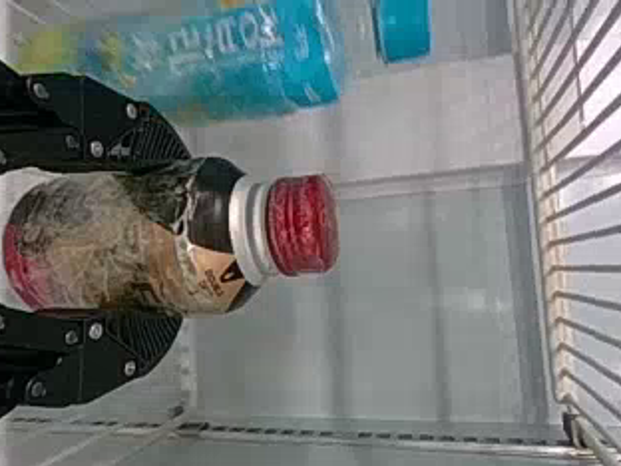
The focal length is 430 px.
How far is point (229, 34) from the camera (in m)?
0.188
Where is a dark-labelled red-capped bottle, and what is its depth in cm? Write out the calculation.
Position in the image: (168, 239)
Edges: (171, 166), (171, 313)
Size in the image = 313 - 166 = 147 px
Real size: about 5.1 cm
Distance = focal length * real size / size in the image = 430 * 5.1 / 147 = 14.9 cm
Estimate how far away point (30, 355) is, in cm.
11.0
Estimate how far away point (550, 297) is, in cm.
28.5
